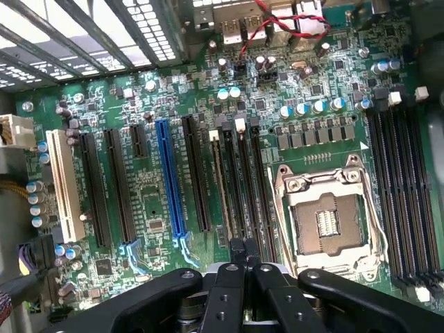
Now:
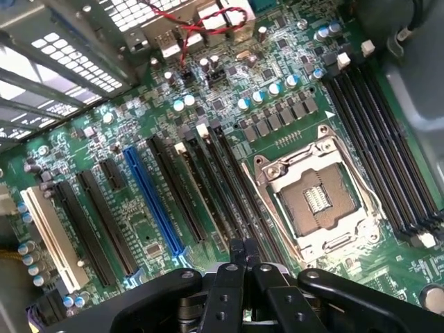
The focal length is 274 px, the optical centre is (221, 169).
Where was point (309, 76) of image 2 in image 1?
[355, 104]
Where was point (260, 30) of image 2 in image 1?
[323, 45]
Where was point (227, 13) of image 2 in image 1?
[301, 20]
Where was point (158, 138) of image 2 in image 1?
[193, 119]
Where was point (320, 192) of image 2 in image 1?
[332, 218]
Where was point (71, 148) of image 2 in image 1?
[105, 103]
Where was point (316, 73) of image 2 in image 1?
[363, 103]
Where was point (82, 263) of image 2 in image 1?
[84, 217]
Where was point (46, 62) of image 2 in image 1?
[121, 13]
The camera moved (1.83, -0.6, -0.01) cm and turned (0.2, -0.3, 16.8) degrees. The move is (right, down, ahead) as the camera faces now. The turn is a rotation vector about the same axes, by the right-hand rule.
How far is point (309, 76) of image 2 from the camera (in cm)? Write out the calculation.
Same point in image 1: (355, 104)
Lens distortion: small
Without the rotation = (355, 104) rotated by (-0.2, 0.3, -16.8) degrees = (332, 69)
Disparity in x = 332 − 309 = 23 px
Pixels from centre = 332 − 221 = 111 px
Depth = (focal length × move right − pixels from centre × move ahead) / disparity = (274 × 1.83 − 111 × (-0.01)) / 23 = (501.42 − (-1.11)) / 23 = 502.53 / 23 = 21.8 cm
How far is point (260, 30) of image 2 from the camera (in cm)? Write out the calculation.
Same point in image 1: (323, 45)
Lens distortion: small
Without the rotation = (323, 45) rotated by (-0.2, 0.3, -16.8) degrees = (284, 22)
Disparity in x = 284 − 260 = 24 px
Pixels from centre = 284 − 221 = 63 px
Depth = (focal length × move right − pixels from centre × move ahead) / disparity = (274 × 1.83 − 63 × (-0.01)) / 24 = (501.42 − (-0.63)) / 24 = 502.05 / 24 = 20.9 cm
